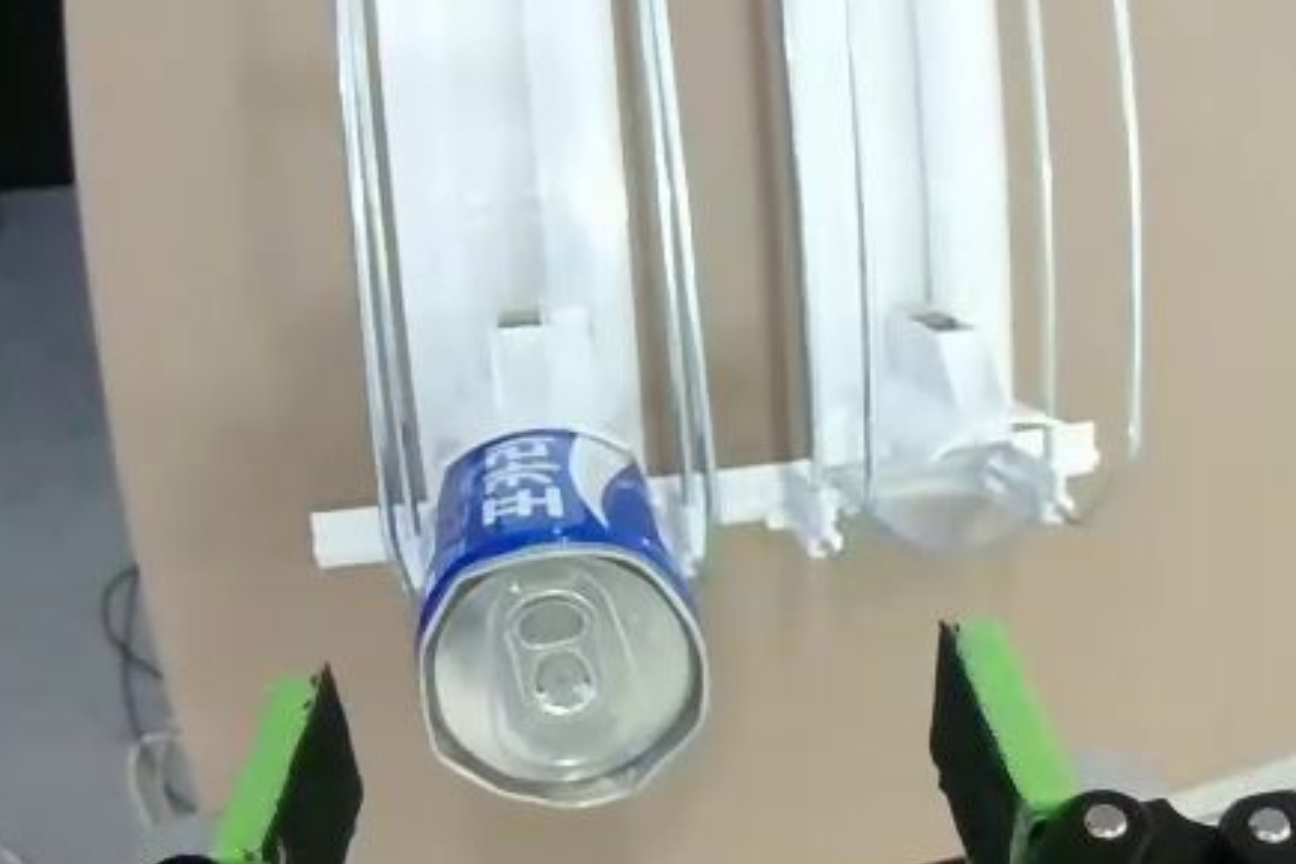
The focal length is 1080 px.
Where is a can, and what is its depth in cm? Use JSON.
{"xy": [564, 648], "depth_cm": 18.0}
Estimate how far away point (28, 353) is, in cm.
117.5
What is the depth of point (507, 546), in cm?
17.8
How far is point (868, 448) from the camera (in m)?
0.315
